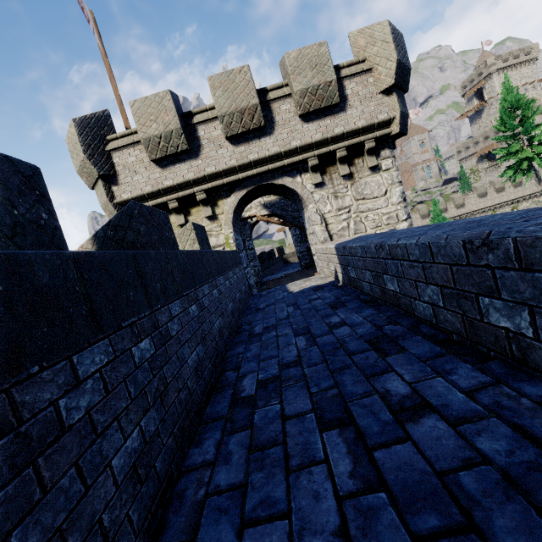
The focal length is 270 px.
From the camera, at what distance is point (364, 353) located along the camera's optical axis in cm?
295

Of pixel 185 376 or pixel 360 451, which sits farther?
pixel 185 376

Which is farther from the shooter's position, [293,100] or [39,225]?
[293,100]

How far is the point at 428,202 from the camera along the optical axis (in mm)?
77750

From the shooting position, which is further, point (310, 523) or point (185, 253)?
point (185, 253)

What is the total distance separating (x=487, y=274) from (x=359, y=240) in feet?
11.7

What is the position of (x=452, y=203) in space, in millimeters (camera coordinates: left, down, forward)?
(-30583, -11335, 45625)

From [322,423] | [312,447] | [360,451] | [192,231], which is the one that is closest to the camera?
[360,451]

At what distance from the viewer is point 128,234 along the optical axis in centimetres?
411

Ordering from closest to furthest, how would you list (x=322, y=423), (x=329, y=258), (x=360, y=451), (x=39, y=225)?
(x=360, y=451)
(x=322, y=423)
(x=39, y=225)
(x=329, y=258)

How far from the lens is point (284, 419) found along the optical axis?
7.40 ft

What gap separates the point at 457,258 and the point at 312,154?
7803 mm

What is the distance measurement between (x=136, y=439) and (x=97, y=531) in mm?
461

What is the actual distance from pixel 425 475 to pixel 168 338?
2101 mm

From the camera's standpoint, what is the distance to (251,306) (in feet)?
24.7

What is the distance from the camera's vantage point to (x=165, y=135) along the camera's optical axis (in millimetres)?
8555

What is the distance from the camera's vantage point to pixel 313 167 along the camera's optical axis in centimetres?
929

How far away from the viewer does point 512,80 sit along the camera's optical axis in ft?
203

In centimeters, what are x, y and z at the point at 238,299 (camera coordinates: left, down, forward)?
(81, 71, 677)

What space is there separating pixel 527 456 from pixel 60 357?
93.2 inches

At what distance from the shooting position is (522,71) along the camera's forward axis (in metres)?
61.8

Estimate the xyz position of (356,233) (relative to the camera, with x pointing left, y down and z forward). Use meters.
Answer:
(-3.08, -1.35, 9.72)

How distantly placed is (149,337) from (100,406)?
2.39 ft
